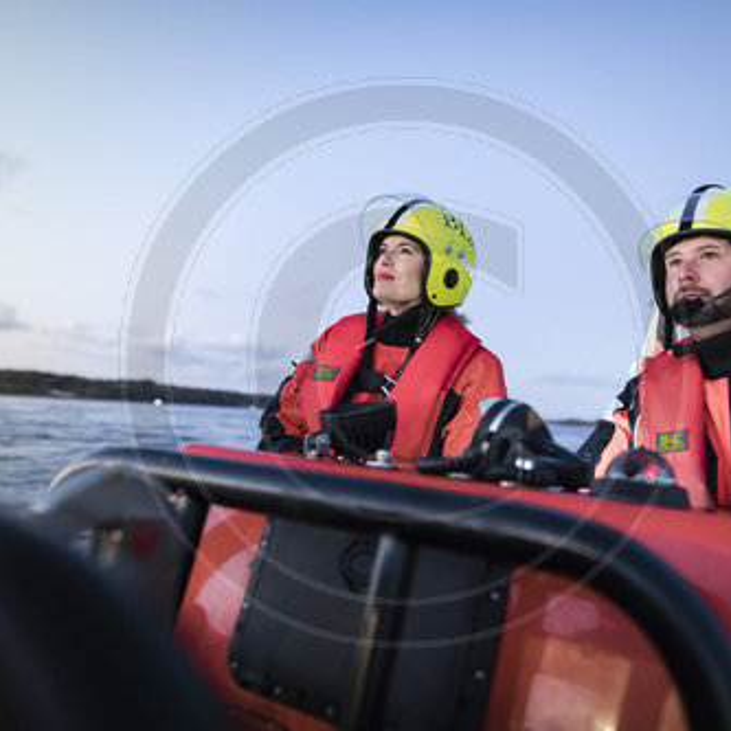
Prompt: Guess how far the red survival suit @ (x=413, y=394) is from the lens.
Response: The red survival suit @ (x=413, y=394) sits about 180.8 centimetres away.

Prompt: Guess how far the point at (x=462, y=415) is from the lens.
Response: The point at (x=462, y=415) sits about 187.1 centimetres away.

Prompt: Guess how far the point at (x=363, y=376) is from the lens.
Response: The point at (x=363, y=376) sits about 194.7 centimetres away.

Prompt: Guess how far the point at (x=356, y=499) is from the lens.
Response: The point at (x=356, y=499) sits about 75.9 centimetres away.

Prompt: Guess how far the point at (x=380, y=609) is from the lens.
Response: The point at (x=380, y=609) sits about 77.6 centimetres away.

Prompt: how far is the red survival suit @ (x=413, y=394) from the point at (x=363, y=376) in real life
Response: Close to 19.1 centimetres.

